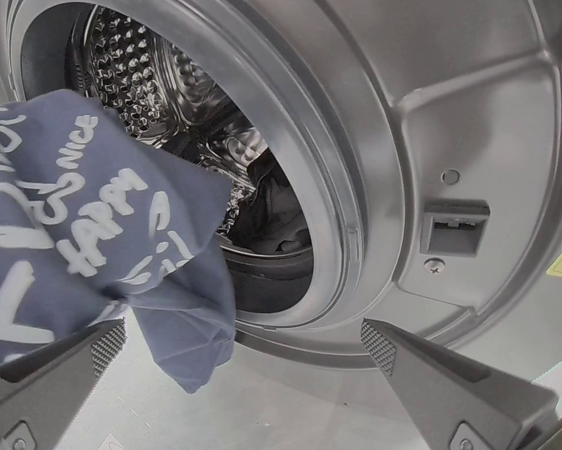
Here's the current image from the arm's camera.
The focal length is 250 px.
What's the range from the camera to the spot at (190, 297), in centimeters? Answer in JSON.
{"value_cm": 18.5}

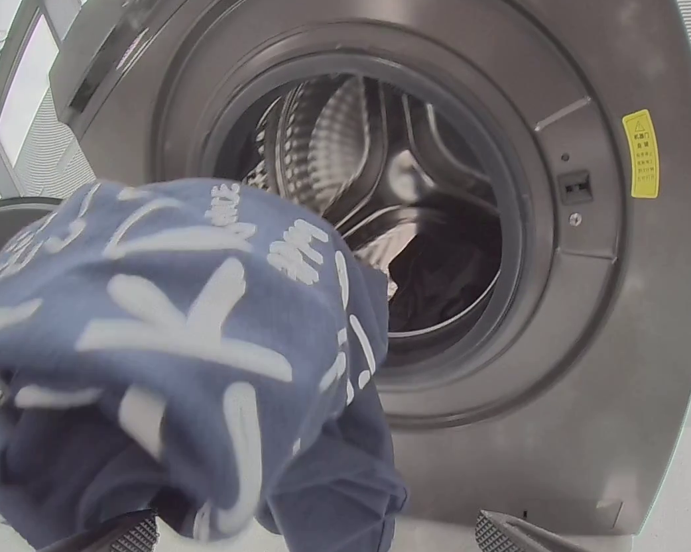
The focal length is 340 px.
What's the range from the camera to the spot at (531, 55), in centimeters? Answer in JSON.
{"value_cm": 19.2}

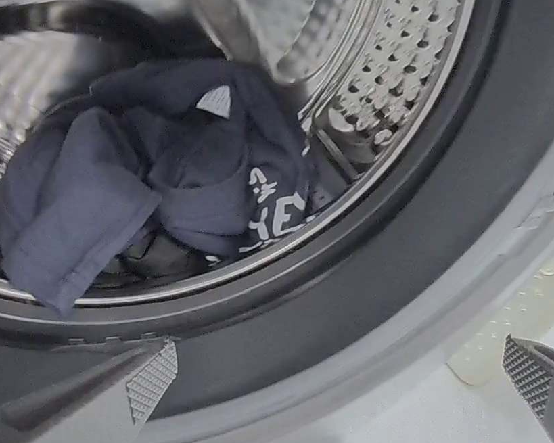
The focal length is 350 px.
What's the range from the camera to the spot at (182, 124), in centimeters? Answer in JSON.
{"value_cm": 25.5}

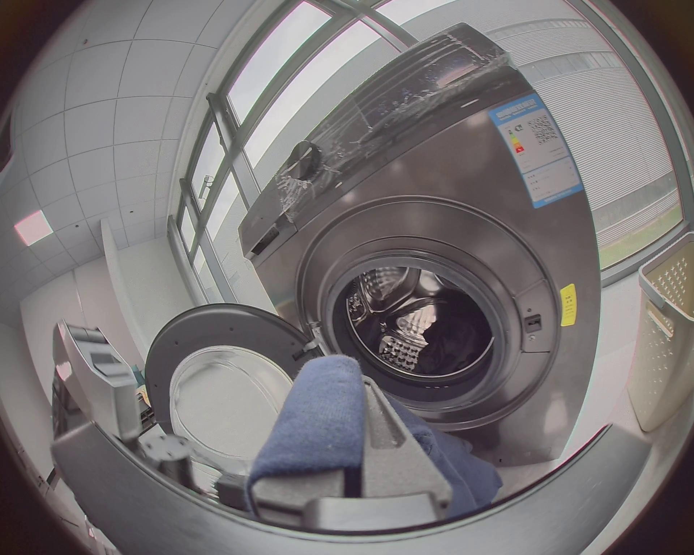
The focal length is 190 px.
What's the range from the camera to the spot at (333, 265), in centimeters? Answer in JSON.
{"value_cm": 31.7}

